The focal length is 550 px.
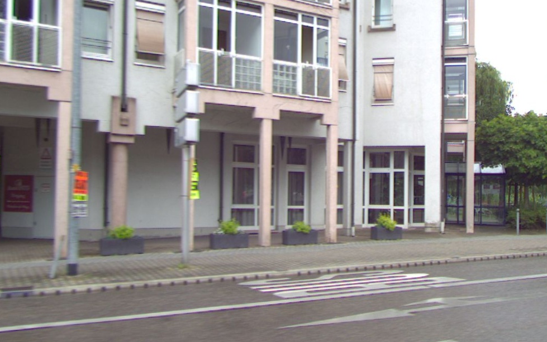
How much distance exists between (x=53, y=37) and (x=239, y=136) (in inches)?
286

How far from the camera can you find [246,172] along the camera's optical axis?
64.6ft

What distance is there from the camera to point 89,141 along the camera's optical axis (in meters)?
16.9

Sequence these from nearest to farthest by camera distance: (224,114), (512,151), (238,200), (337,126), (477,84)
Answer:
1. (224,114)
2. (337,126)
3. (238,200)
4. (512,151)
5. (477,84)

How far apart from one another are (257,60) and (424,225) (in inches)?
349

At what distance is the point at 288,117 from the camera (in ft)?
57.1

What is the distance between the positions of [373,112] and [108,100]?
10042mm

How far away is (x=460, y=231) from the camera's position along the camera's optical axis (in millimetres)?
19148

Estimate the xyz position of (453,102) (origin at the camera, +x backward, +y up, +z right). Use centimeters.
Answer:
(-2056, 250, 687)

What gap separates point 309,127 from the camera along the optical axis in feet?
58.3

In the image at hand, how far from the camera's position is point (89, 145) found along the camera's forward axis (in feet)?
55.4

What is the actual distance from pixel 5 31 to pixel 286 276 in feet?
26.9

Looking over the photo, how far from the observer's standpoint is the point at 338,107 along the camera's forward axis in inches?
719

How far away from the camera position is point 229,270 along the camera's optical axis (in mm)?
11405

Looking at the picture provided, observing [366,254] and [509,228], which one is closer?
[366,254]

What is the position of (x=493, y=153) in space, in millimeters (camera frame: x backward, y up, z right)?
(-21999, 694, 9028)

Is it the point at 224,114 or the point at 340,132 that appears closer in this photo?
the point at 224,114

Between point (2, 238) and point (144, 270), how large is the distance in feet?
26.0

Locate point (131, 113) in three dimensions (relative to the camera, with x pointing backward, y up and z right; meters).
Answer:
(-15.05, 1.46, -3.78)

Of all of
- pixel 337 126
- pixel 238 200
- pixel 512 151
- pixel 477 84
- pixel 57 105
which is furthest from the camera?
pixel 477 84

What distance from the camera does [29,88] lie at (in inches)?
548

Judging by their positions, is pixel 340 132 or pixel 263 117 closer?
pixel 263 117

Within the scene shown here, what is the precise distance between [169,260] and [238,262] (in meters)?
1.51
